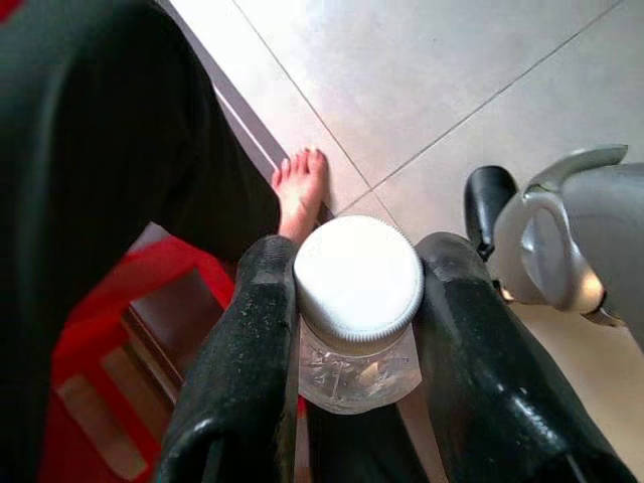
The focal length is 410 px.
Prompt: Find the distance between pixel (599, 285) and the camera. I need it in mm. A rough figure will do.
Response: 243 mm

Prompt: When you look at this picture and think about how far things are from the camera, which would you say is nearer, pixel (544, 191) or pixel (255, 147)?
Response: pixel (544, 191)

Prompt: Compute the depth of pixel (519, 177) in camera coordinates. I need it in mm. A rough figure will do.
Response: 613 mm

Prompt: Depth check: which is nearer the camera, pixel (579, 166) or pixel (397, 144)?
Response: pixel (579, 166)

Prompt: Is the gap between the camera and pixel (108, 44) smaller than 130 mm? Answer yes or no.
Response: no

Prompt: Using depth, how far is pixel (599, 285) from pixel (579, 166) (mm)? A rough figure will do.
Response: 76 mm

